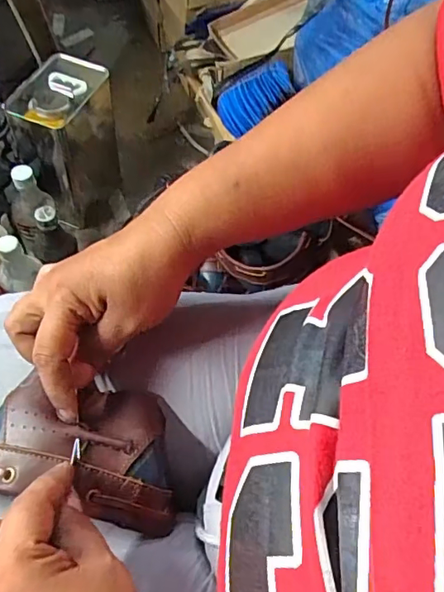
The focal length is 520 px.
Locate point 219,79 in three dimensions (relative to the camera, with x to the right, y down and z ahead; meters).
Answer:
(-0.005, -0.348, 0.851)

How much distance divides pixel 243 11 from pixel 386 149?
808 mm

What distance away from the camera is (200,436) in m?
0.334

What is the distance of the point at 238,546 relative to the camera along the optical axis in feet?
0.686

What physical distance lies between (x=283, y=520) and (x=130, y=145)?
38.42 inches

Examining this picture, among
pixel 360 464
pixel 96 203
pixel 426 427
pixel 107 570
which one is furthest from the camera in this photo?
pixel 96 203

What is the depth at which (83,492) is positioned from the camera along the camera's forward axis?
0.929 feet

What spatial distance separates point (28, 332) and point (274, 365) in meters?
0.158

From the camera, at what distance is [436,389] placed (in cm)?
14.6

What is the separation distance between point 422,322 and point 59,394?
0.684ft

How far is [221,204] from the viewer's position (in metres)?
0.301

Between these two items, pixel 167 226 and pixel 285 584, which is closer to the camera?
pixel 285 584

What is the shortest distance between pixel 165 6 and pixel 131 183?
1.160 feet

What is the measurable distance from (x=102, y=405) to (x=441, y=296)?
0.752ft

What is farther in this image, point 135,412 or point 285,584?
point 135,412

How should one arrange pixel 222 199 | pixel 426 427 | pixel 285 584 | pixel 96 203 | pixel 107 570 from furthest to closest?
pixel 96 203
pixel 222 199
pixel 107 570
pixel 285 584
pixel 426 427

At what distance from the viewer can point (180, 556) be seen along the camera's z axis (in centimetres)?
29.3

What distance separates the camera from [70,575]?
20.7cm

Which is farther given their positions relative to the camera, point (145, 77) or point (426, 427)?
point (145, 77)

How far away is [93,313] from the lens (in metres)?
0.295

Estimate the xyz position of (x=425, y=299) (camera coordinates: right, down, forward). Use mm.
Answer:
(61, 1, 158)

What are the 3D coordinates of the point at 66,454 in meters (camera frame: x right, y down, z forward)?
(-0.089, 0.091, 0.288)

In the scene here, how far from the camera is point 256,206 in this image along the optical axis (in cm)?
30.3
